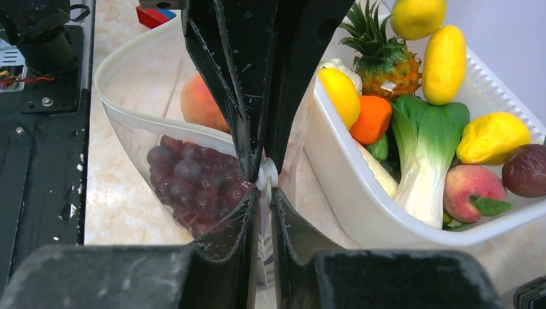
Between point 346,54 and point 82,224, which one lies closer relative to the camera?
point 82,224

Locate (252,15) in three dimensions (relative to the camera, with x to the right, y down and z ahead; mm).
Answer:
(-6, -42, 82)

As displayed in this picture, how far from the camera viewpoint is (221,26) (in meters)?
0.083

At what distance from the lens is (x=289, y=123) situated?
123 mm

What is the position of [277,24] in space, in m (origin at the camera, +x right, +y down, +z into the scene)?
(0.001, -0.045, 0.094)

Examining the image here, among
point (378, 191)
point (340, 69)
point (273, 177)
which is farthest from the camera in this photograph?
point (340, 69)

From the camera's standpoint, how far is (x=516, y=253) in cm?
42.4

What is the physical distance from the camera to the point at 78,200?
0.351m

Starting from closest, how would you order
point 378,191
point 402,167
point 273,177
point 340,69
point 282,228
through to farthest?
point 282,228
point 273,177
point 378,191
point 402,167
point 340,69

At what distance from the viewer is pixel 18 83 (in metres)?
0.420

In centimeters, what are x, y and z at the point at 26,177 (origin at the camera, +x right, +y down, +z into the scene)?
(-31.4, 2.7, 35.1)

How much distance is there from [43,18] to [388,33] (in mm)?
482

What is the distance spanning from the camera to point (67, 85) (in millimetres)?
428

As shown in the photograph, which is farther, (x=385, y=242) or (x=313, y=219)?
(x=313, y=219)

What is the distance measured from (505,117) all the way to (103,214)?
0.521m

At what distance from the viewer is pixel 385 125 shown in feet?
1.321

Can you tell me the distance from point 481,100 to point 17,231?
2.077 ft

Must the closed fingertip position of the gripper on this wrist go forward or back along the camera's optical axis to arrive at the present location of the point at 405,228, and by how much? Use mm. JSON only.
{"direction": "forward", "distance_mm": 99}

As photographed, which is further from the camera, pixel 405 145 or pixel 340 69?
pixel 340 69

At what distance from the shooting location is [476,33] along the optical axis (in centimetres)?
56.7

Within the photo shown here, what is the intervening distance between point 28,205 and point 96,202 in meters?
0.073

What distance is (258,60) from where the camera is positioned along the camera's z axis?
3.73 inches

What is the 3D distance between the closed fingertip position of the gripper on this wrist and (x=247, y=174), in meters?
0.020

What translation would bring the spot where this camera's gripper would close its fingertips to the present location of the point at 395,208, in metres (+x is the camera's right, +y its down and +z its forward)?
(0.116, 0.028, 0.105)

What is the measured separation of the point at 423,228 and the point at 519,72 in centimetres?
46.4

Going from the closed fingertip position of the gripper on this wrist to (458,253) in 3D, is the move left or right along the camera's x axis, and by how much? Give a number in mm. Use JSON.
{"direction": "right", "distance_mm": 27}

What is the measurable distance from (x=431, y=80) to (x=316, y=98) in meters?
0.205
